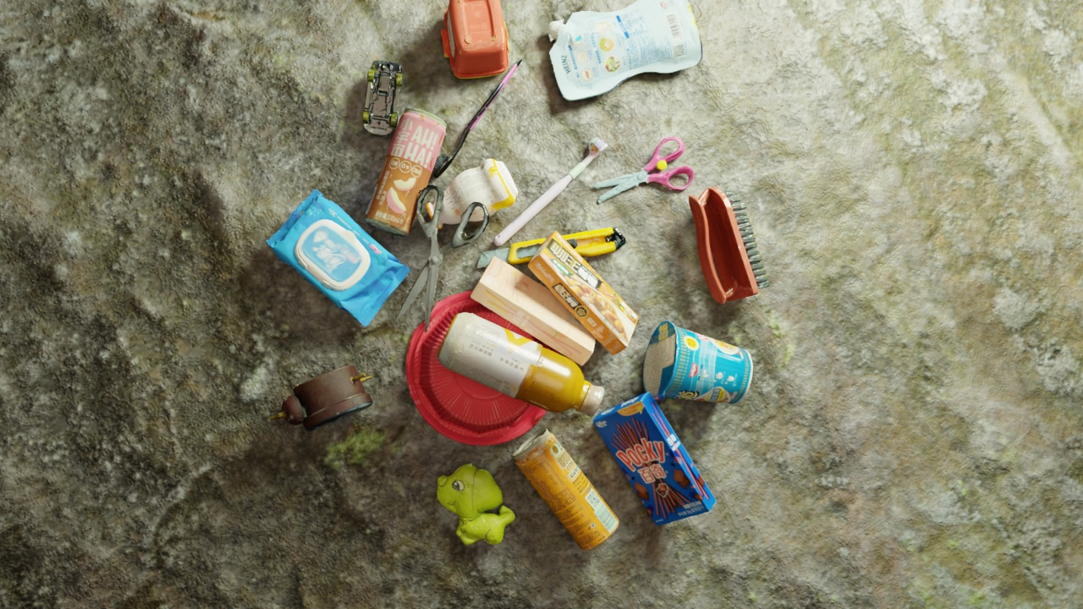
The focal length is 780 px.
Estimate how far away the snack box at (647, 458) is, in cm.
94.5
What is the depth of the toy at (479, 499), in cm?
94.3
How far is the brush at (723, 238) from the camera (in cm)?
97.4
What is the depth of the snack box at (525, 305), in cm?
93.4
